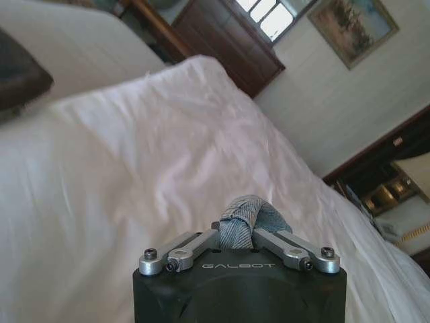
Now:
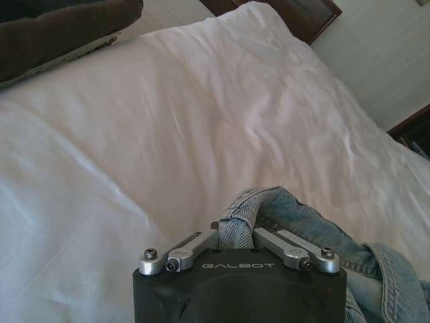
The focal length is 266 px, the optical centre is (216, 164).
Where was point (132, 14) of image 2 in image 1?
[37, 91]
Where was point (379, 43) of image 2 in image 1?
[318, 96]
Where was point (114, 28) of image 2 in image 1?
[12, 103]
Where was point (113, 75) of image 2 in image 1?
out of view
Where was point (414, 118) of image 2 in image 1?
[350, 163]
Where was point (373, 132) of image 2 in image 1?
[305, 180]
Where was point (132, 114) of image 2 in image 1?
[4, 201]
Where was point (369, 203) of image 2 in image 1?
hidden
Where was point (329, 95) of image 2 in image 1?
[260, 148]
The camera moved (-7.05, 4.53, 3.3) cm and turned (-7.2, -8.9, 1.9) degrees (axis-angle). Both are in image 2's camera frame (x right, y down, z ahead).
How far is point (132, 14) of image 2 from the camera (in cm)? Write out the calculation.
In image 1: (37, 91)
Lens distortion: small
Without the rotation = (37, 91) rotated by (7.2, 8.9, -1.9) degrees = (83, 67)
Parallax in y = 67 - 14 = 53 px
Pixels from centre = 67 - 164 = -97 px
Depth = (focal length * move down - pixels from centre * move ahead) / parallax = (266 * 4.53 - (-97) * 3.3) / 53 = (1204.98 - (-320.1)) / 53 = 1525.08 / 53 = 28.8 cm
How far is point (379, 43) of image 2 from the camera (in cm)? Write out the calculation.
In image 1: (318, 96)
Lens distortion: small
Without the rotation = (318, 96) rotated by (7.2, 8.9, -1.9) degrees = (372, 47)
Parallax in x = 372 - 379 = -7 px, too small to triangulate
Estimated depth ≈ 281.3 cm
